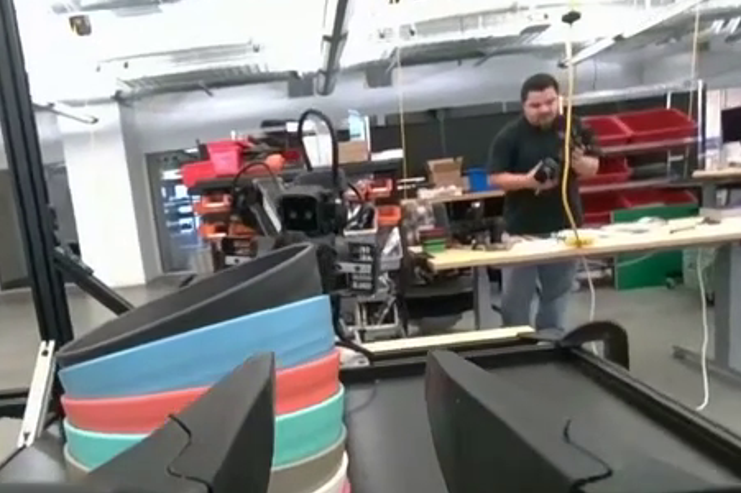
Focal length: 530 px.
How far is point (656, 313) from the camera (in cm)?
365.9
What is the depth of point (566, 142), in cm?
236.8
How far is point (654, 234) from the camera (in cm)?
232.5
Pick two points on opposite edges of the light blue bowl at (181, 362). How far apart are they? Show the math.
True span ≈ 12.5 cm
Edges: (67, 395), (330, 324)
Span in the image = √((330 − 67)² + (395 − 324)²) = 272 px
